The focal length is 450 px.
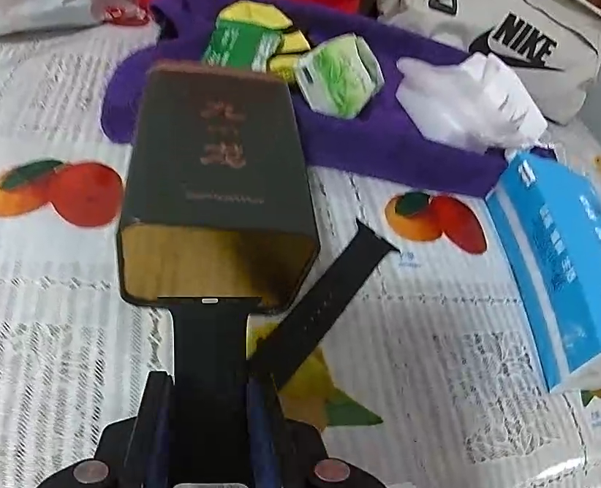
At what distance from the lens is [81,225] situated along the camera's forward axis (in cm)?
21.8

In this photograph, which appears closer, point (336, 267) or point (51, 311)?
point (51, 311)

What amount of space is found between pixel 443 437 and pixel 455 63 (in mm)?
395

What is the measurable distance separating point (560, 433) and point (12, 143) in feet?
1.272

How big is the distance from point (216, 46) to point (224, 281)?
0.699 feet

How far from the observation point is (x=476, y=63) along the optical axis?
41.4 centimetres

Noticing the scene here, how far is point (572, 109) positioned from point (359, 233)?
1.494ft

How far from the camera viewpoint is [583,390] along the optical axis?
251mm

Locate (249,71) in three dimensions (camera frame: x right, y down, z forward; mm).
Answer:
(-25, -97, 239)

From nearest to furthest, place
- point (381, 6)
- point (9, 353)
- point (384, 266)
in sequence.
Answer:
point (9, 353), point (384, 266), point (381, 6)

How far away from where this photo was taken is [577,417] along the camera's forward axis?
0.769 ft

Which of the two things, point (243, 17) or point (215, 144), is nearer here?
point (215, 144)

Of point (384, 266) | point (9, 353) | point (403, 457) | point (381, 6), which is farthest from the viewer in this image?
point (381, 6)

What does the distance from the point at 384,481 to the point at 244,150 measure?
160mm

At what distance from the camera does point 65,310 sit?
0.187 meters

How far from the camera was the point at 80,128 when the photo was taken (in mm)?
264

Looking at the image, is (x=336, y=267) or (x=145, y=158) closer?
(x=145, y=158)

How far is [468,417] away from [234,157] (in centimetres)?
17.5

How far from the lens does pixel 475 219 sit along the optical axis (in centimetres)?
32.0

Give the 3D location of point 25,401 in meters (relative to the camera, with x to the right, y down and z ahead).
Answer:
(-0.114, 0.067, 0.154)

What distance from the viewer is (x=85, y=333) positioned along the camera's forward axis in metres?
0.183

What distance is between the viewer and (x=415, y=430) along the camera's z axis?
7.93 inches

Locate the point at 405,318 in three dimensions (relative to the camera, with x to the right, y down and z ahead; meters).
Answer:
(0.059, 0.040, 0.244)
